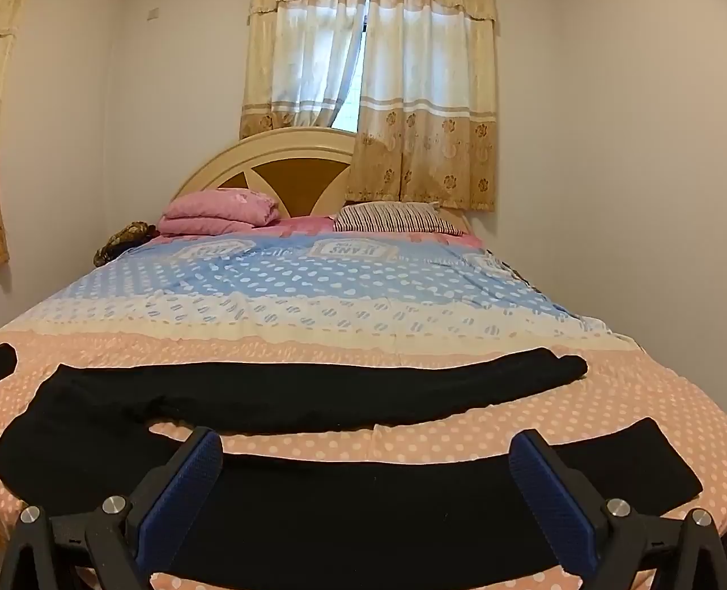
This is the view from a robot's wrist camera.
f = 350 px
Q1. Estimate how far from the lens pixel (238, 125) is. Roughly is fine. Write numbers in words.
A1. six feet

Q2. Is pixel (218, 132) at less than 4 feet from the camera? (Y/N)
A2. N

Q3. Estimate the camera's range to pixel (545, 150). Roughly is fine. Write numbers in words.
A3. six feet

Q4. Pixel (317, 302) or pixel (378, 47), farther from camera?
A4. pixel (378, 47)

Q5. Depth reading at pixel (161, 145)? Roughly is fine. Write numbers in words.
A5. six feet

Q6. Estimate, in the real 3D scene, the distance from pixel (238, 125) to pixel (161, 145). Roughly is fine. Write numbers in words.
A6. two feet

